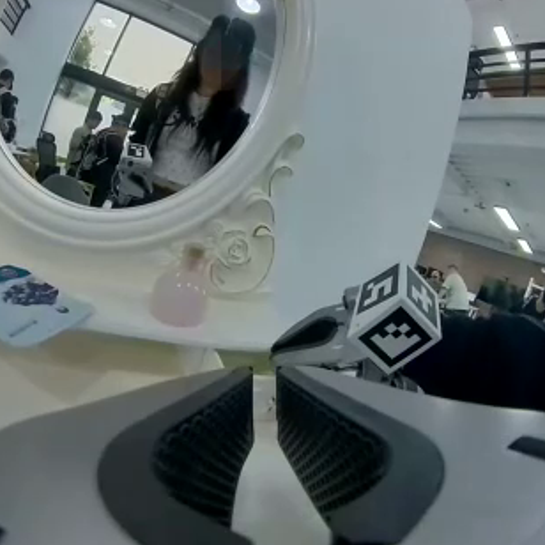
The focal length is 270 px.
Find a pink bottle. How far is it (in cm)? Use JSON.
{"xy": [177, 303], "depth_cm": 32.9}
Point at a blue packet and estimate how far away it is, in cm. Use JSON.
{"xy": [39, 312], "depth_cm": 22.2}
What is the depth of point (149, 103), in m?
0.36
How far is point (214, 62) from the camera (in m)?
0.39
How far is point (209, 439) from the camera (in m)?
0.07
